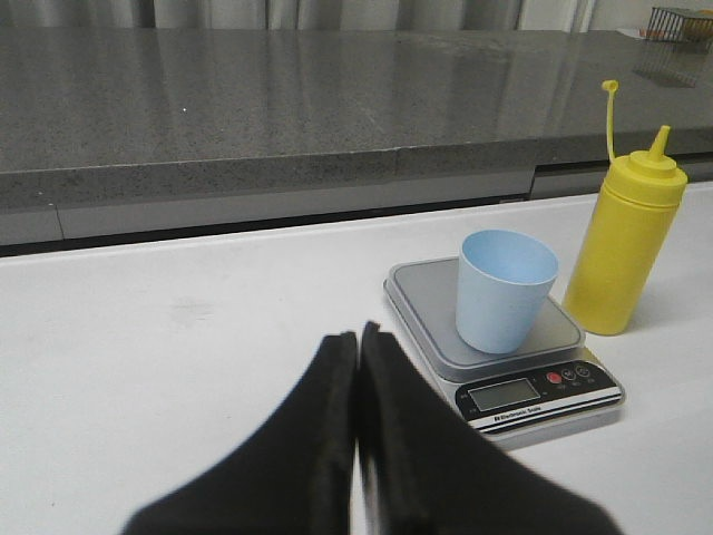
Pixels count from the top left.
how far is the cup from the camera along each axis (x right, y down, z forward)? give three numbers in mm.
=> (127, 21, 465)
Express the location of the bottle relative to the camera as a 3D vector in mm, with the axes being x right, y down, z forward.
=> (237, -49, 455)
